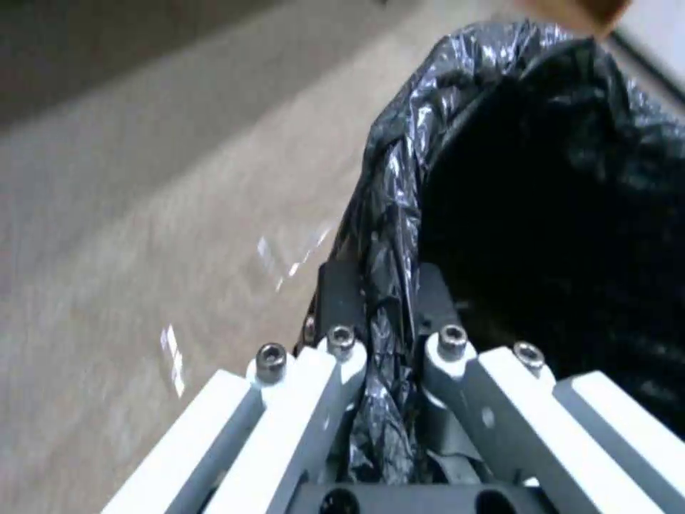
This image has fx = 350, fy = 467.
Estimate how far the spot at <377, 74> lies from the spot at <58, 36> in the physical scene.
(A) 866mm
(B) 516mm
B
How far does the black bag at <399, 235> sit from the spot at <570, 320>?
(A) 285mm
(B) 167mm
B
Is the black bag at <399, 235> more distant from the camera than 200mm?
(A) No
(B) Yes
A
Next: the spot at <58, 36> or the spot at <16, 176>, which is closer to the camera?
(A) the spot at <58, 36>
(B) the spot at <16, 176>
B
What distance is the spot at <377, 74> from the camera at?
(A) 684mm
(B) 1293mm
A
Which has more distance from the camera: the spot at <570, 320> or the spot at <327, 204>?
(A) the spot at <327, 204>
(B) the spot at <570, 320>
A
